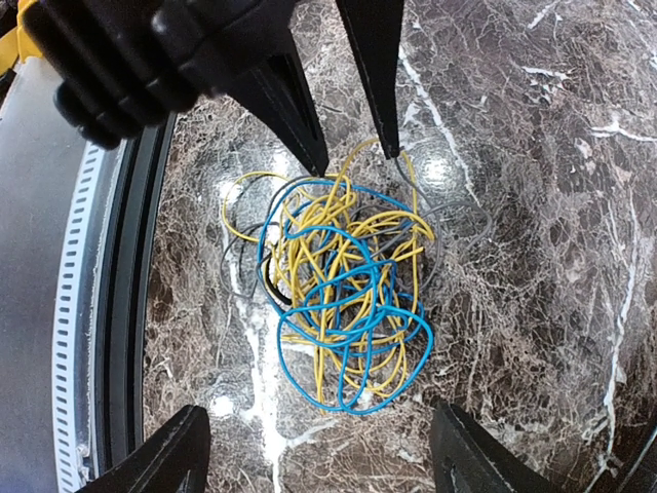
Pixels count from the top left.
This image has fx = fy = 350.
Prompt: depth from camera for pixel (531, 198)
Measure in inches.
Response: 7.8

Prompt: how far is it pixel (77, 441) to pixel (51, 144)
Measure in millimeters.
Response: 343

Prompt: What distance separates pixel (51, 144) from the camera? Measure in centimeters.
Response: 34.0

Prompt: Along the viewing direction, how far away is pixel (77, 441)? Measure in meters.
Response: 0.235

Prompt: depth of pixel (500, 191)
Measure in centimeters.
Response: 20.4

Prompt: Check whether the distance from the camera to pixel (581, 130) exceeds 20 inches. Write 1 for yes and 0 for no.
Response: 0

